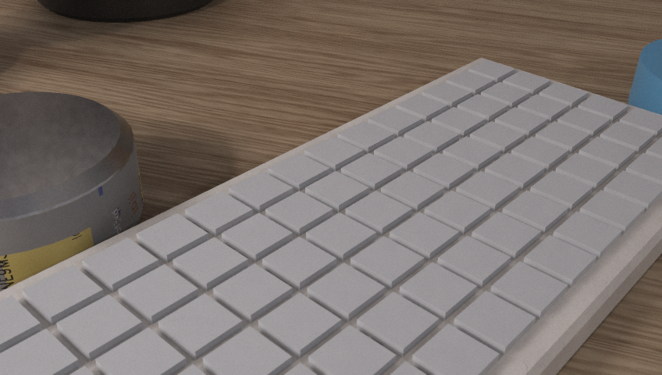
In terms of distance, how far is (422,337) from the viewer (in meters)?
0.190

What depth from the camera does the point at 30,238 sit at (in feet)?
0.693

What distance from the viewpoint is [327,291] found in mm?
202

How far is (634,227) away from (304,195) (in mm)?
112

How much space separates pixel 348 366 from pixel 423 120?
14.7 centimetres

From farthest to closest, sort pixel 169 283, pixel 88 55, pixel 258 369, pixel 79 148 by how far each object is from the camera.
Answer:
pixel 88 55, pixel 79 148, pixel 169 283, pixel 258 369

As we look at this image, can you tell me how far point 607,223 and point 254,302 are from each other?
0.402ft

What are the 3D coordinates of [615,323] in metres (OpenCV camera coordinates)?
(0.088, 0.042, 0.218)

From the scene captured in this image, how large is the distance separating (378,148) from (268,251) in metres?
0.075

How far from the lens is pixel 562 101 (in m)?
0.316

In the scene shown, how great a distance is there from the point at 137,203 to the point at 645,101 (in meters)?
0.236

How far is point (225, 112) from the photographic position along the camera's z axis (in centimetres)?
33.6

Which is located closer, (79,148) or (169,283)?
(169,283)

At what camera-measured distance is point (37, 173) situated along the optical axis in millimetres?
219

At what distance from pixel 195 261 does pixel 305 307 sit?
39mm

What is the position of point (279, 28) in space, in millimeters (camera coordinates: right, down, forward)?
(-32, -98, 434)

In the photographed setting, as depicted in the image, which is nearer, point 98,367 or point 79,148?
point 98,367

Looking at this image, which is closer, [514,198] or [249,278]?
[249,278]

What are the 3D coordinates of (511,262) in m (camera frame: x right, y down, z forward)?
(0.056, 0.023, 0.220)

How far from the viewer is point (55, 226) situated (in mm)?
214

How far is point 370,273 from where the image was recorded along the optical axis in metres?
0.212

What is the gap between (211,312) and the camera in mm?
194

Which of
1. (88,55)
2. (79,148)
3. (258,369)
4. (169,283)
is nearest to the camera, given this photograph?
(258,369)
